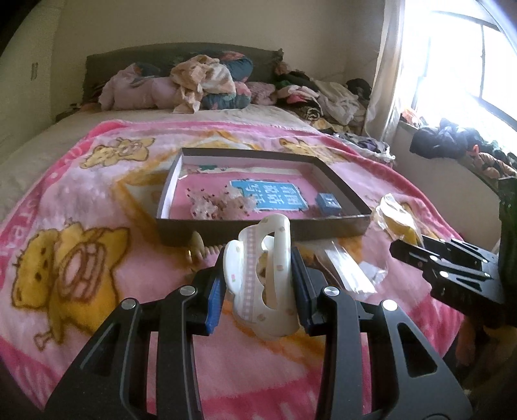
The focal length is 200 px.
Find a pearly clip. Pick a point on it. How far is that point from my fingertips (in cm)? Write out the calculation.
Where the fingertips would meet: at (257, 257), depth ~ 13.1 cm
Pearly clip: at (255, 261), depth ~ 10.4 cm
Forward = object depth - fingertip depth = 10.4 - 13.1 = -2.7 cm
Right of the fingertips ~ -0.1 cm
Down from the fingertips ~ -0.4 cm
Distance = sqrt(forward**2 + right**2 + down**2) = sqrt((-2.7)**2 + (-0.1)**2 + (-0.4)**2) = 2.7 cm
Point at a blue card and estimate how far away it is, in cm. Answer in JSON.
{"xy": [273, 196], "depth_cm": 33.2}
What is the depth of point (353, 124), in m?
1.615
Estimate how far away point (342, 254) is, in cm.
22.8
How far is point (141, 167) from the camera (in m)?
0.360
